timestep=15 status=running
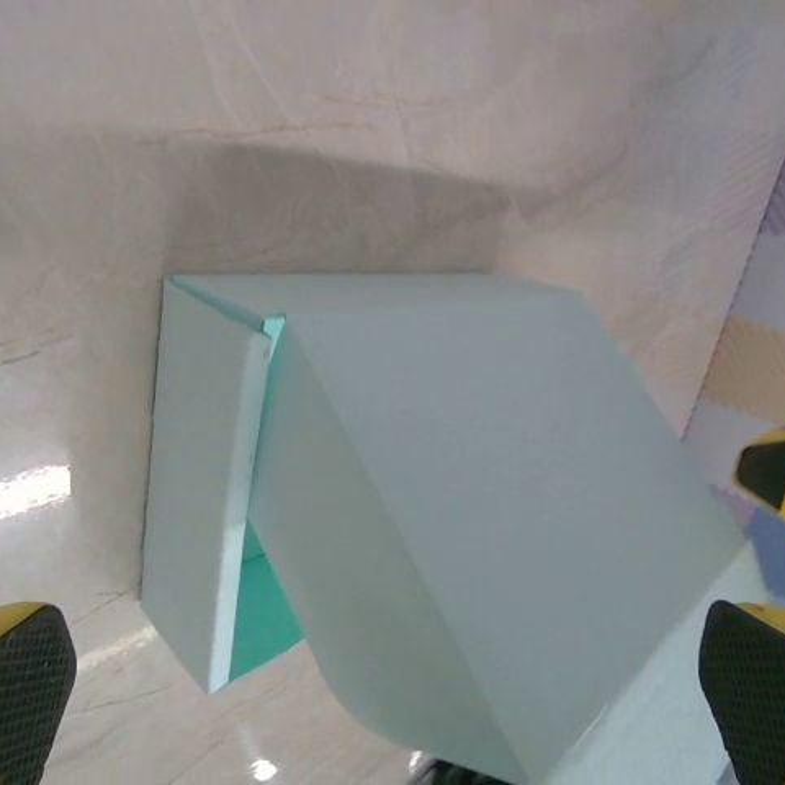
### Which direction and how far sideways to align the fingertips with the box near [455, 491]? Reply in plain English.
1.5cm right to line up with the box near [455, 491].

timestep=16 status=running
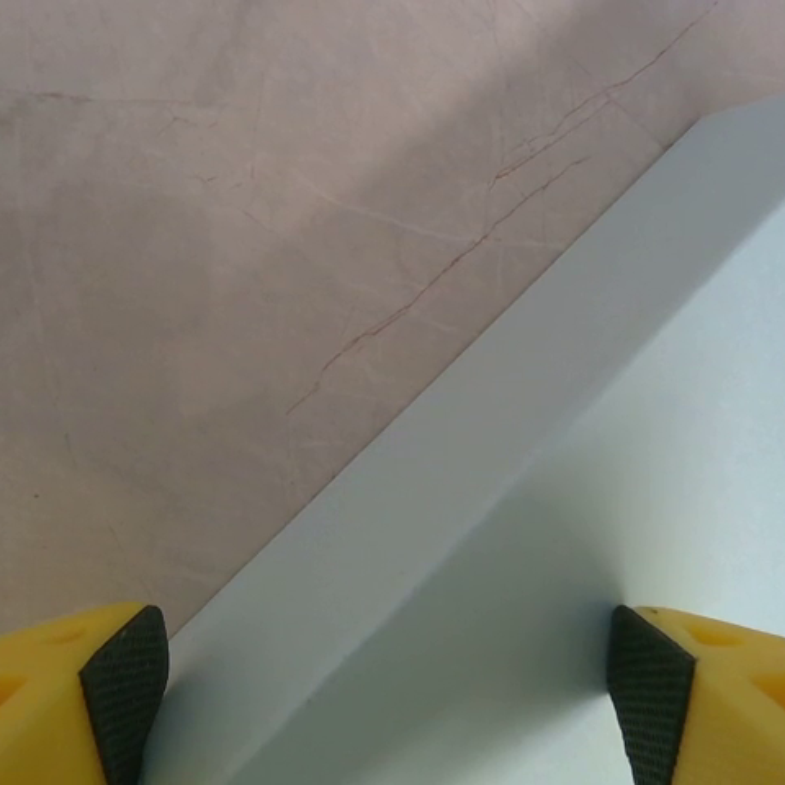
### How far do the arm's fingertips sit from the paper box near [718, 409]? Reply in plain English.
About 5.7cm.

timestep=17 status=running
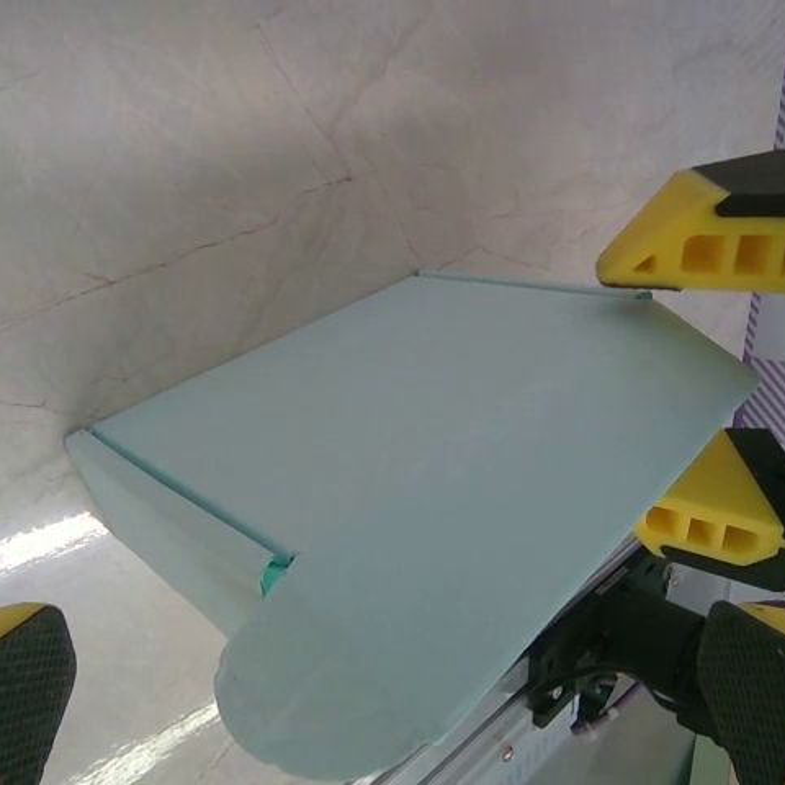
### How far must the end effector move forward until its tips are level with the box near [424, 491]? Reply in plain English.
It's 4.3cm.

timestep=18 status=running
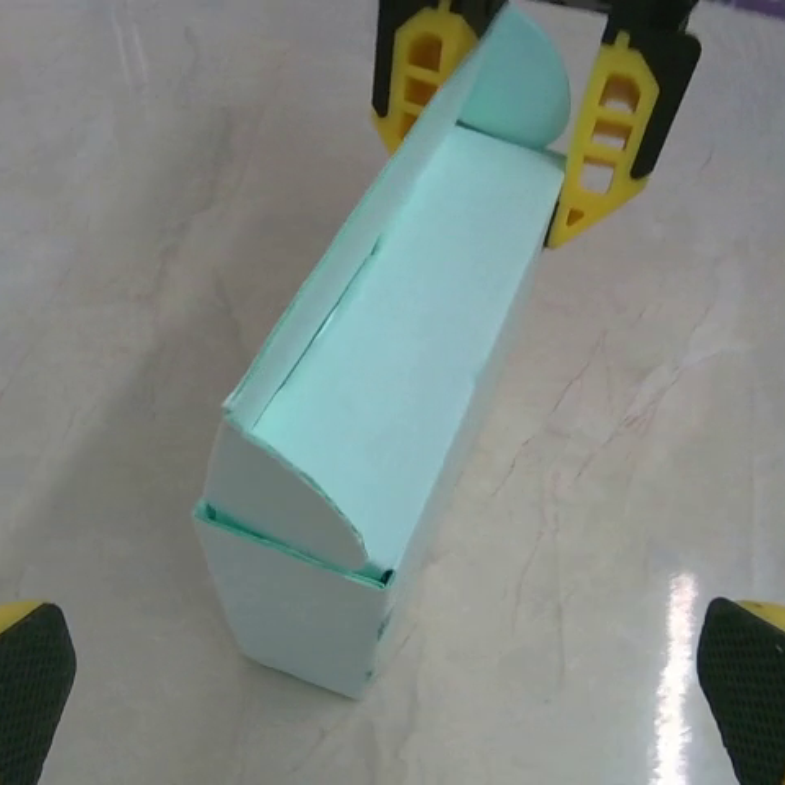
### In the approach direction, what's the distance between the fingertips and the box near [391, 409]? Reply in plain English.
The box near [391, 409]: 5.0cm.

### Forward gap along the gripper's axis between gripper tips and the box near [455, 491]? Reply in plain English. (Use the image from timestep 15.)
Around 4.9cm to go.

